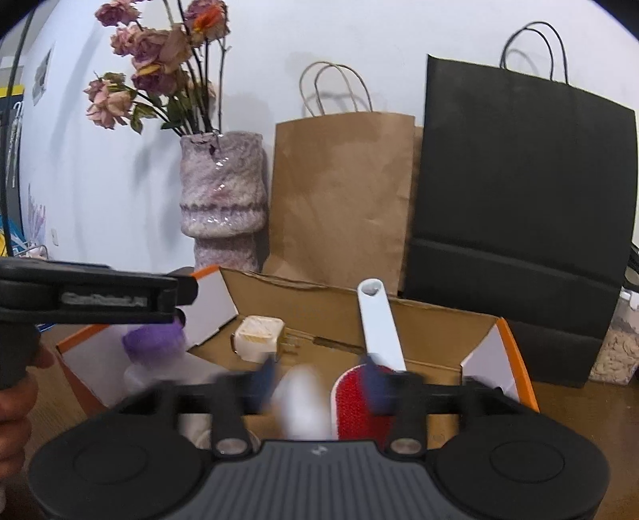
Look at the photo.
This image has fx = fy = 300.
the surface at column 368, row 384 depth estimate (millimeters): 102
range to the surface at column 177, row 249 (millimeters): 609
the surface at column 266, row 325 depth (from camera) (millimeters): 296
the surface at column 389, row 242 distance from lens (millimeters): 334
the surface at column 362, row 179 depth estimate (millimeters): 332
